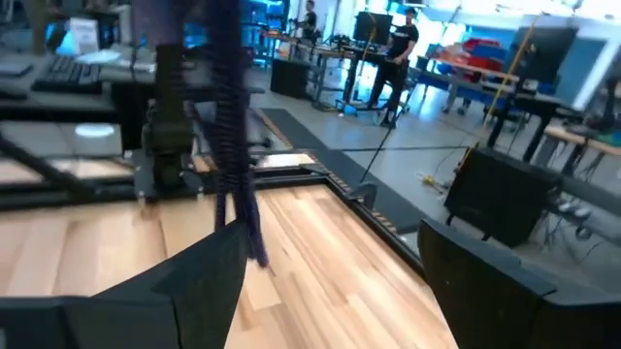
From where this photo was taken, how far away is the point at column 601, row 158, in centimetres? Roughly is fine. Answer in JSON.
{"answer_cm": 253}
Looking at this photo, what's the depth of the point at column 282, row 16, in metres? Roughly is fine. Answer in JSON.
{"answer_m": 5.06}
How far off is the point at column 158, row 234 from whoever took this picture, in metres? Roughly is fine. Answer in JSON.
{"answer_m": 0.53}
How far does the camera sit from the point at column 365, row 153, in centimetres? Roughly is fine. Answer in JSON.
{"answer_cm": 350}
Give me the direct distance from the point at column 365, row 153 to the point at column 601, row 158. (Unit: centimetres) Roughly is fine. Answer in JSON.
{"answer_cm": 199}
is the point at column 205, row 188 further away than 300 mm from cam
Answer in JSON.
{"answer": true}
